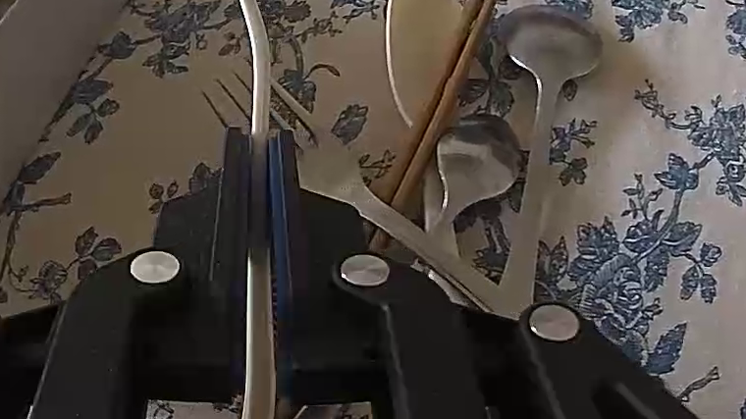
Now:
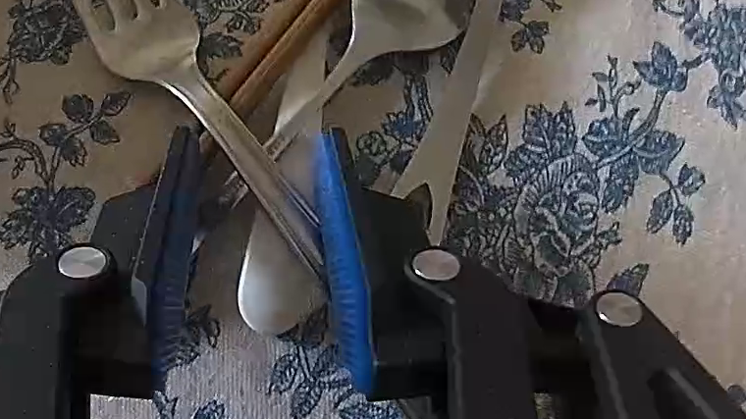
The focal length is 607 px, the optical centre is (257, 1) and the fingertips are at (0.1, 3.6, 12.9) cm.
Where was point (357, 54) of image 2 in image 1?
[451, 209]
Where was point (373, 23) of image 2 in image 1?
[456, 179]
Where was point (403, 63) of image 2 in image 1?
[482, 210]
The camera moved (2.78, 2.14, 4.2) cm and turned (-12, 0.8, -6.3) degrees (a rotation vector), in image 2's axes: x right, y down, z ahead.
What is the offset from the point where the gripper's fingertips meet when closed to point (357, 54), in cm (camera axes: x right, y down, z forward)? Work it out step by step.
Match in image 1: (451, 209)
Lens distortion: too large to triangulate
Depth ~ 14.2 cm
Right of the camera = (x - centre x) * depth / focal length = (357 - 257) * 14.2 / 607 = 2.3 cm
Down from the camera = (y - centre y) * depth / focal length = (54 - 1) * 14.2 / 607 = 1.2 cm
From the fingertips = (right, down, depth) - fingertips = (2.3, 1.2, 14.2) - (0.1, 3.6, 12.9) = (2.2, -2.4, 1.3) cm
Would closing now pinch that exact spot? no
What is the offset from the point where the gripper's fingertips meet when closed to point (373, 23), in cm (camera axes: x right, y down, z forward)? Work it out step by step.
Match in image 1: (456, 179)
Lens distortion: too large to triangulate
Depth ~ 14.6 cm
Right of the camera = (x - centre x) * depth / focal length = (373 - 257) * 14.6 / 607 = 2.8 cm
Down from the camera = (y - centre y) * depth / focal length = (23 - 1) * 14.6 / 607 = 0.5 cm
From the fingertips = (right, down, depth) - fingertips = (2.8, 0.5, 14.6) - (0.1, 3.6, 12.9) = (2.7, -3.1, 1.7) cm
Would closing now pinch that exact spot? no
